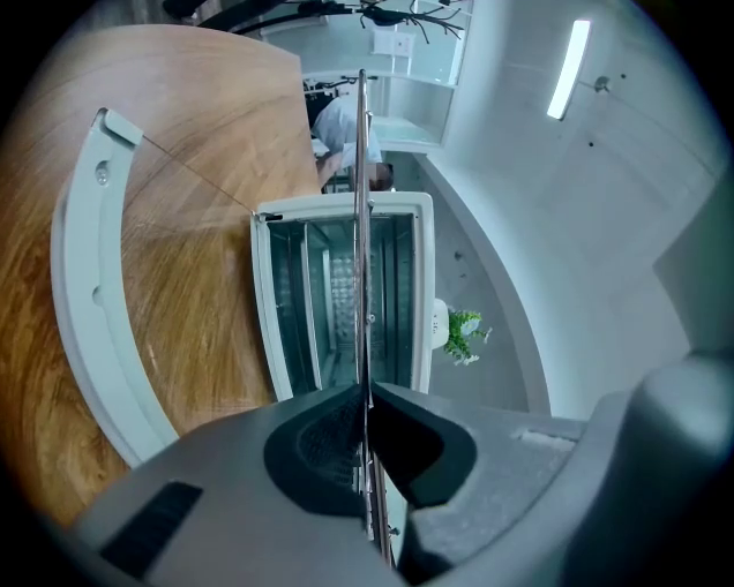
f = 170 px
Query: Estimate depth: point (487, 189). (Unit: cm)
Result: Close to 204.6 cm.
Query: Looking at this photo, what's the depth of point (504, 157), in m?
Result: Its depth is about 1.851 m.
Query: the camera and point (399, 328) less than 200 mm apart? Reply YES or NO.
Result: NO
